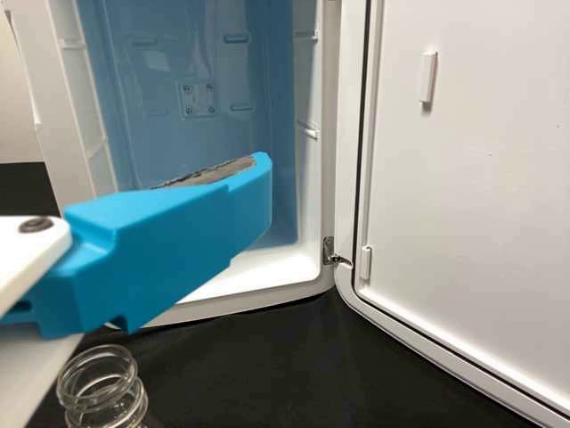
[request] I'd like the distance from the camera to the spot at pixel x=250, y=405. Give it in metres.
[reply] 0.32
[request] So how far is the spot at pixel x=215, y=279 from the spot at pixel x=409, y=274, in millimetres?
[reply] 214
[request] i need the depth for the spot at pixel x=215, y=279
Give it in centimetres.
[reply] 44
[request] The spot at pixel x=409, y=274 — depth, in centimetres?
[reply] 35
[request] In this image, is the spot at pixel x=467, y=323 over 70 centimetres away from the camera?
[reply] No
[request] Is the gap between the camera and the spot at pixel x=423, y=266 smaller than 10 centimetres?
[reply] No
